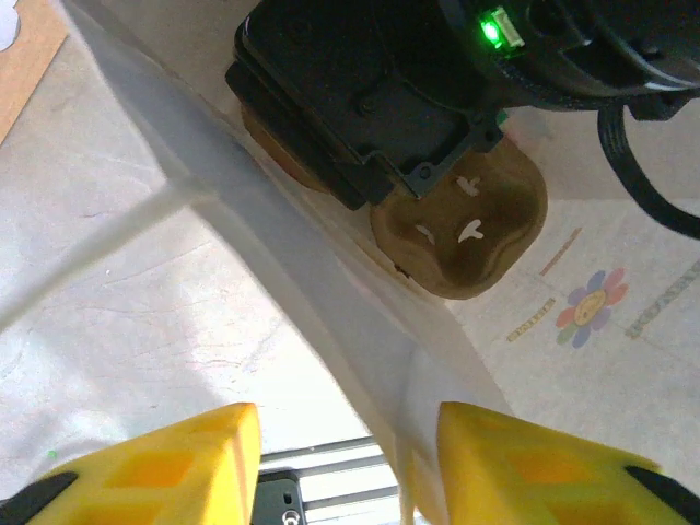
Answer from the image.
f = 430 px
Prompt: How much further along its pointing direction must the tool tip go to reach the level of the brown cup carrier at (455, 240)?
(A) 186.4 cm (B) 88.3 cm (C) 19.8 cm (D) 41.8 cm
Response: C

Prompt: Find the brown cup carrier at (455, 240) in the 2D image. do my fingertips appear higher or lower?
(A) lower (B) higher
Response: A

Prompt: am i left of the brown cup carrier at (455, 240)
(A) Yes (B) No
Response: A

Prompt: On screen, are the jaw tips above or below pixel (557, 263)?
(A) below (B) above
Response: A

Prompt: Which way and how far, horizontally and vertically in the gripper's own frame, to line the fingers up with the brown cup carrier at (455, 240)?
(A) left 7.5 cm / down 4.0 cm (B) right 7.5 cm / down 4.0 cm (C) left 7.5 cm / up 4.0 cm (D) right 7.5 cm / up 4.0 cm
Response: B

